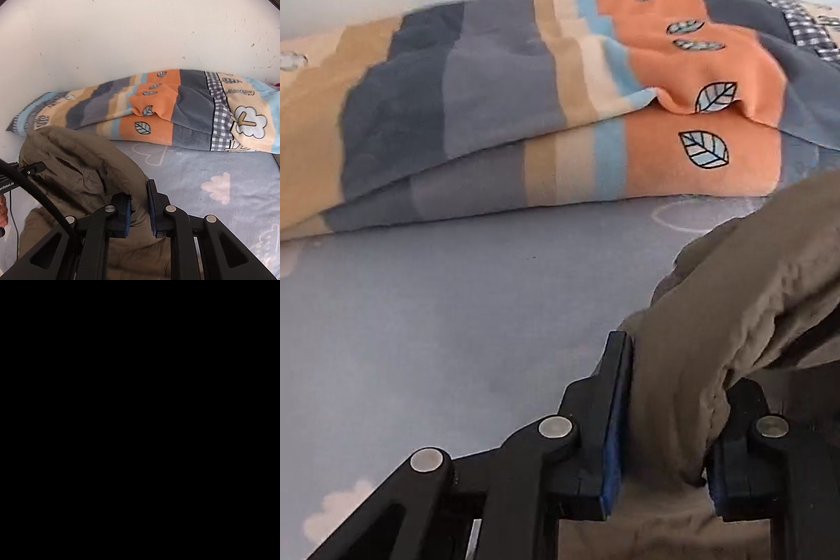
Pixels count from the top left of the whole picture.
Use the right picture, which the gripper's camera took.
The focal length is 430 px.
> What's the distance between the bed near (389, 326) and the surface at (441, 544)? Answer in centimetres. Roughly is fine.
It comes to 32 centimetres.
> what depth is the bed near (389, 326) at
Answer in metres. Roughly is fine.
Close to 0.35 metres.
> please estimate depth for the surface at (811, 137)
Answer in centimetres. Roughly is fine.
The surface at (811, 137) sits about 37 centimetres away.
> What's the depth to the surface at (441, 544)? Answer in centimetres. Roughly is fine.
That's 6 centimetres.
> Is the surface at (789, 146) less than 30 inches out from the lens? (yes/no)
yes
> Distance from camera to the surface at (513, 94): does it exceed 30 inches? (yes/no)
no
